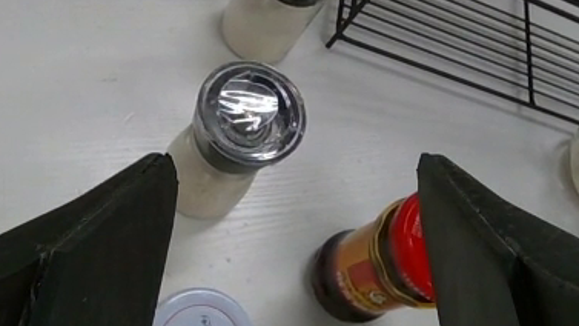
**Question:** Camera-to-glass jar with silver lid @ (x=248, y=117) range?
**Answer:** Measured from the camera, the glass jar with silver lid @ (x=248, y=117) is 320 millimeters away.

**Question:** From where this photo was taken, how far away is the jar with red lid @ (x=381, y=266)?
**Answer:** The camera is separated from the jar with red lid @ (x=381, y=266) by 342 millimeters.

